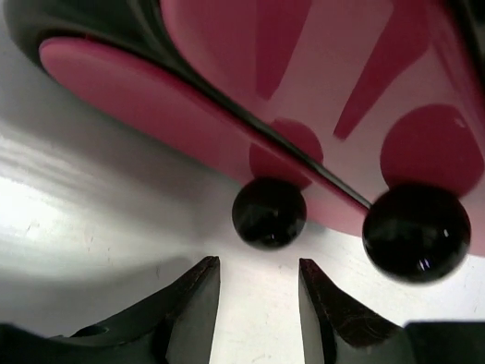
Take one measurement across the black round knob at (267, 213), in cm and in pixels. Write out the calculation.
Physical size ≈ 2.8 cm
Endpoints: (232, 213), (305, 213)
Size in the image = 305 - 232 = 73 px
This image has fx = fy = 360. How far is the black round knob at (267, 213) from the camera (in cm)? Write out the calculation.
Depth = focal length * physical size / size in the image = 360 * 2.8 / 73 = 13.8 cm
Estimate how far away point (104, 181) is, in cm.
13.0
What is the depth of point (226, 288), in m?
0.182
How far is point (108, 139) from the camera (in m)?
0.129
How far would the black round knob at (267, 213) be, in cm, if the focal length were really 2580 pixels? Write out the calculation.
Depth = focal length * physical size / size in the image = 2580 * 2.8 / 73 = 99.0 cm
